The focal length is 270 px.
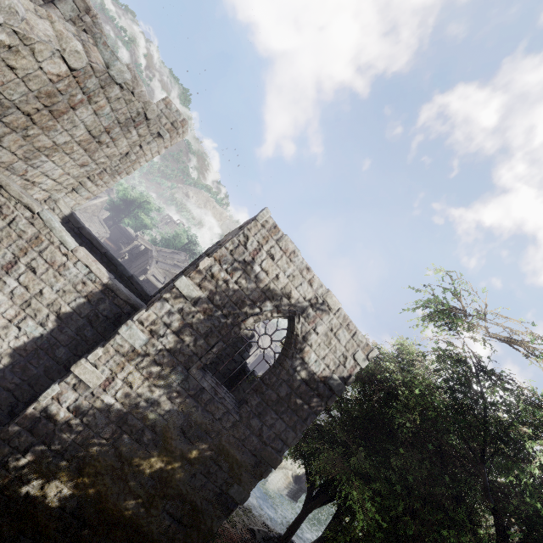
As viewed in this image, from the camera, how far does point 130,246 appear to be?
1532 inches

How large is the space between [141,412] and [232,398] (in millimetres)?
2393

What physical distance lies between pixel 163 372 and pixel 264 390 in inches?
113

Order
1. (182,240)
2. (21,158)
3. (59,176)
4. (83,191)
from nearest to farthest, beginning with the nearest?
(21,158)
(59,176)
(83,191)
(182,240)

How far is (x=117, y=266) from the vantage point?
10625 mm

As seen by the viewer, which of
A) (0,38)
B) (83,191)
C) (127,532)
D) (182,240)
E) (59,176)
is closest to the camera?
(0,38)

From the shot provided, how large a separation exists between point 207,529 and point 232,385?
5668 mm

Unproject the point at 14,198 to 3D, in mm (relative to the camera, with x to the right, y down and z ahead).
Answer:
(-6647, -1901, 7031)

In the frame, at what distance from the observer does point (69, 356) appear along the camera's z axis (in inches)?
296

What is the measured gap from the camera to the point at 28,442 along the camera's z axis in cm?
623

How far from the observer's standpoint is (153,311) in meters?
6.97

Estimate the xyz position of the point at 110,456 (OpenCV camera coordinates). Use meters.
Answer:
(-4.00, 4.59, 6.75)

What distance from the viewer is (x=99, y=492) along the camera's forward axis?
6.70 m

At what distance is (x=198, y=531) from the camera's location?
7492mm

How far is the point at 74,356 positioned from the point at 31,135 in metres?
5.99

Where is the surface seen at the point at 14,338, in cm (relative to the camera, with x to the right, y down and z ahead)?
(-674, 175, 713)

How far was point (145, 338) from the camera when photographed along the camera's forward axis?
22.6 ft

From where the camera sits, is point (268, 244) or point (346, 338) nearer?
point (268, 244)

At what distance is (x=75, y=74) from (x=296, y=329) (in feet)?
28.1

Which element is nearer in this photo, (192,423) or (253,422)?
(192,423)

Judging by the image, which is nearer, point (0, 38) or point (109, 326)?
point (0, 38)

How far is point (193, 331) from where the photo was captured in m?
7.30

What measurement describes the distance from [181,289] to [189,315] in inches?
28.4
